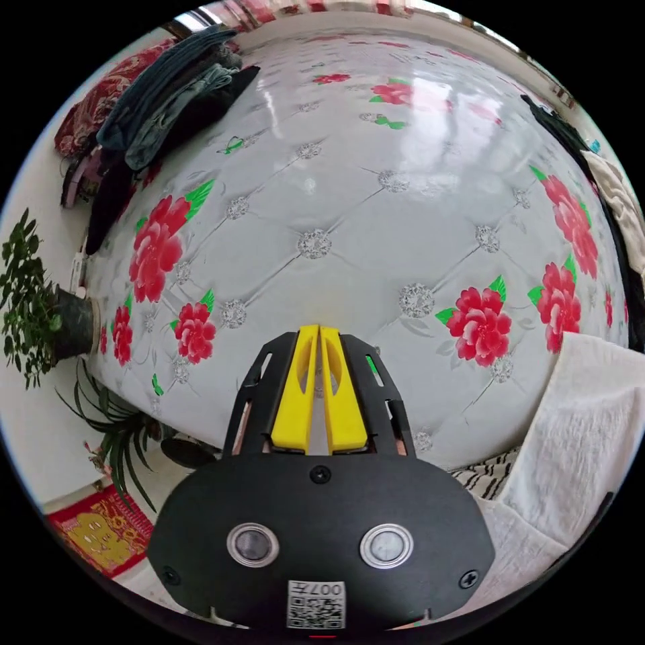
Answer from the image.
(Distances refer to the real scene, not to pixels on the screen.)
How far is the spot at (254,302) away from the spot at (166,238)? 21.4cm.
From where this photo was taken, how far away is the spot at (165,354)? 21.3cm.
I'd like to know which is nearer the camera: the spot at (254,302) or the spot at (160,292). The spot at (254,302).
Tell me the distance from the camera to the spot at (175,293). 21.1cm.
